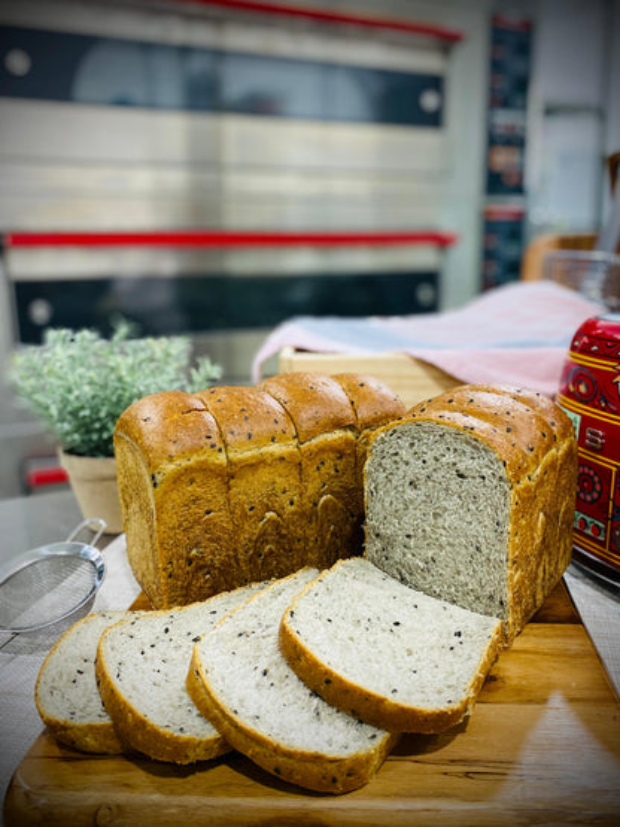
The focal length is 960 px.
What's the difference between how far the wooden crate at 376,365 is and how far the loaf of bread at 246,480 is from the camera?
17.5 centimeters
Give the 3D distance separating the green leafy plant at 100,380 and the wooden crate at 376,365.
24.1 centimeters
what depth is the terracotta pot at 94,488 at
76.8 centimeters
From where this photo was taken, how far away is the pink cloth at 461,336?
92.8 centimeters
